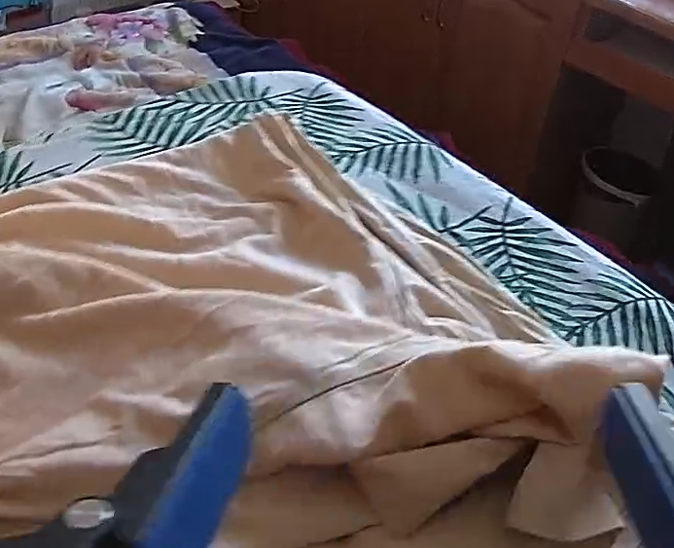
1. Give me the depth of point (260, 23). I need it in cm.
203.5 cm.
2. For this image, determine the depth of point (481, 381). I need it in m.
0.198 m.
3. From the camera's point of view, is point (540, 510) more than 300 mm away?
No.
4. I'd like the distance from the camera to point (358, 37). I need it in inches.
67.2 in.
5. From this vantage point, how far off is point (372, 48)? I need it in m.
1.683 m.
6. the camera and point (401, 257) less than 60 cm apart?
Yes.
